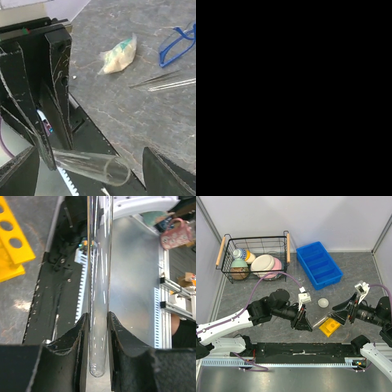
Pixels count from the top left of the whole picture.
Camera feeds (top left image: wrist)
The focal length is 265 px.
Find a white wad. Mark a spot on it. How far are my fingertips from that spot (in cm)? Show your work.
Where the fingertips would meet: pixel (90, 152), depth ≈ 14.9 cm
White wad: pixel (119, 57), depth ≈ 58.9 cm
Forward = object depth - fingertip depth = 58.9 - 14.9 = 44.0 cm
Right of the fingertips ≈ 5.8 cm
Down from the fingertips ≈ -14.9 cm
Straight-line distance = √(forward² + right² + down²) = √(44.0² + 5.8² + (-14.9)²) = 46.8 cm
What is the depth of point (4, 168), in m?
0.110
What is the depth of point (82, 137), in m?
0.599
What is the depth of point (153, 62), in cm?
57.5
